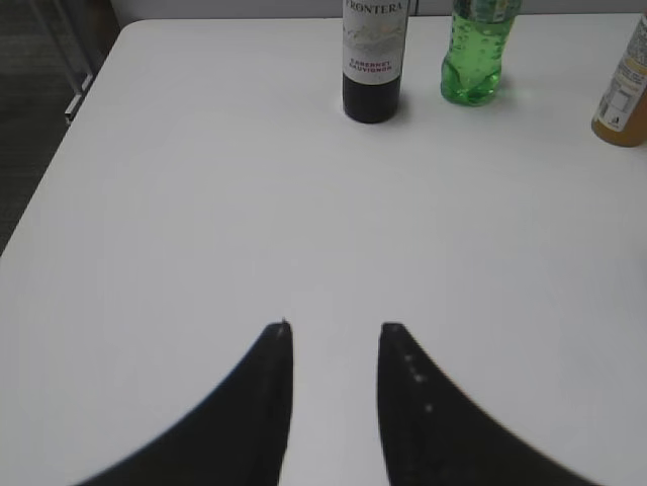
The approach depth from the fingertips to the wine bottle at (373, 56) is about 42.9 centimetres.
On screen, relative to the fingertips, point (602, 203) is higher.
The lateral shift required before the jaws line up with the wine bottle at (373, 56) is 4.3 centimetres to the right.
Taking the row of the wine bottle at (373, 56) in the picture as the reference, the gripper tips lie below it.
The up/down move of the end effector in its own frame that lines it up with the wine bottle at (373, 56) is 6.0 centimetres up.
